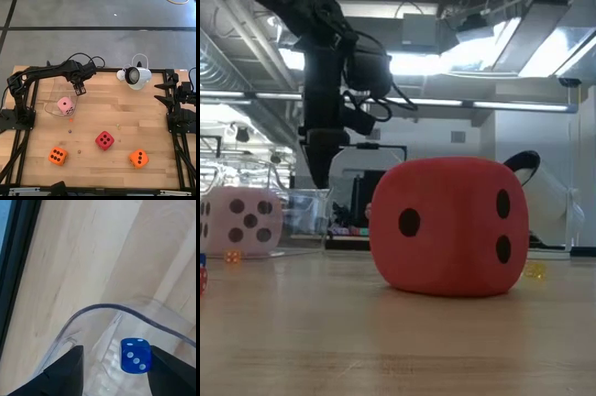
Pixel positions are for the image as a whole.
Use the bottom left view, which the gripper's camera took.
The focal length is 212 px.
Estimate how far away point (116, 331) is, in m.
0.22
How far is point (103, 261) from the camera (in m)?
0.21
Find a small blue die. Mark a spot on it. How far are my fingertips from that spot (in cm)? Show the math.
Where the fingertips would meet: pixel (112, 354), depth: about 11.0 cm
Small blue die: pixel (135, 355), depth: about 9.9 cm
Forward = object depth - fingertip depth = 9.9 - 11.0 = -1.1 cm
Right of the fingertips: about 1.0 cm
Down from the fingertips: about -0.1 cm
Distance = sqrt(forward^2 + right^2 + down^2) = sqrt((-1.1)^2 + 1.0^2 + (-0.1)^2) = 1.5 cm
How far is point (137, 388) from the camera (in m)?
0.23
